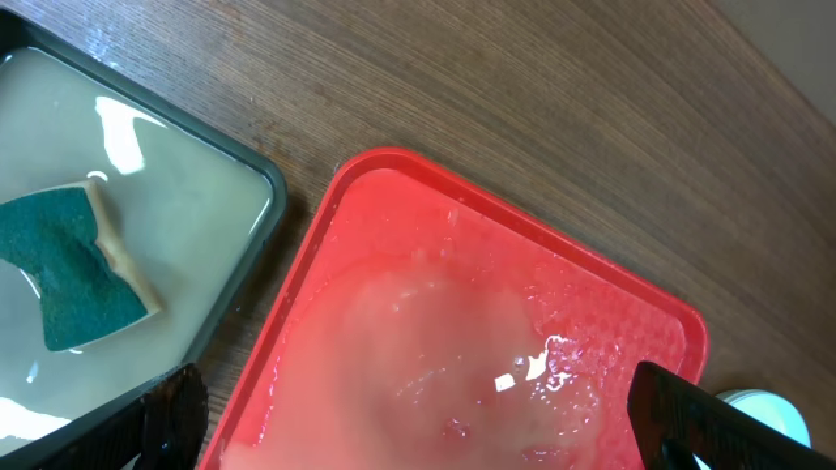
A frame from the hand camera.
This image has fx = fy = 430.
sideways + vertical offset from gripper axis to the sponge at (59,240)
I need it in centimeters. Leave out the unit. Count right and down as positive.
[-20.0, 3.3]
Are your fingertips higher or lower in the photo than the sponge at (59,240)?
Lower.
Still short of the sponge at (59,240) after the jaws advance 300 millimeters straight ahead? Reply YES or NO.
NO.
